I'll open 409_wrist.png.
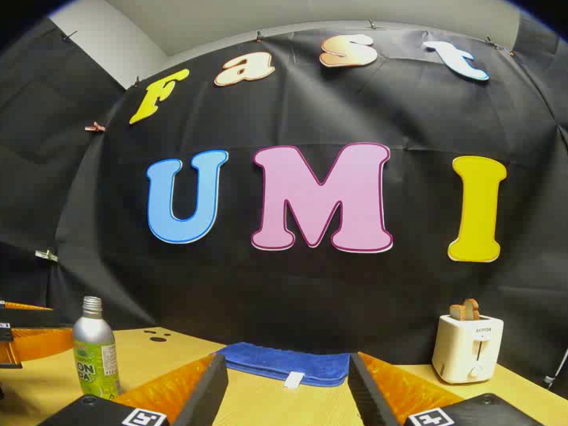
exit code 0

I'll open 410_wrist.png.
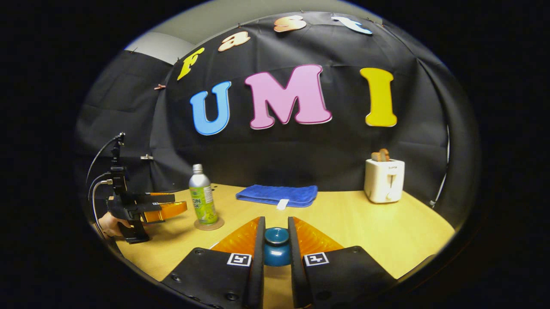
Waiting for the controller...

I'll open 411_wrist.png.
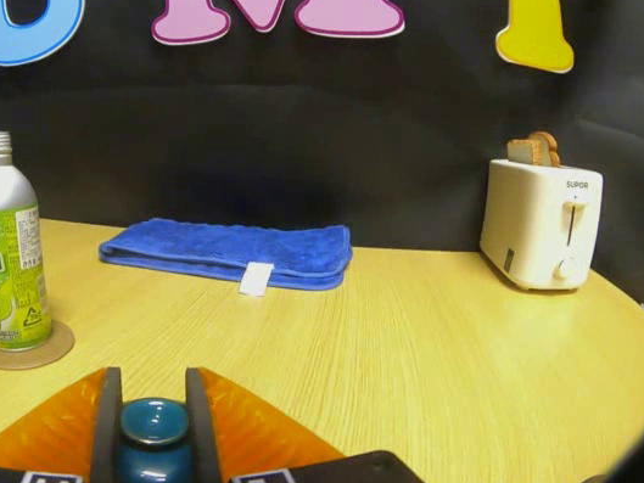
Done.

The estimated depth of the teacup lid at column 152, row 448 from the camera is nine centimetres.
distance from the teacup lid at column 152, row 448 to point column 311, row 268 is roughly forty-seven centimetres
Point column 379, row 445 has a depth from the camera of twenty-four centimetres.
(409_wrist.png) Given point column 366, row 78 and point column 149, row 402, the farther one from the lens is point column 366, row 78.
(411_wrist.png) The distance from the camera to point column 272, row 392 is thirty centimetres.
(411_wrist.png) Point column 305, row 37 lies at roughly fifty-five centimetres from the camera.
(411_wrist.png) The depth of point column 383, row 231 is seventy centimetres.
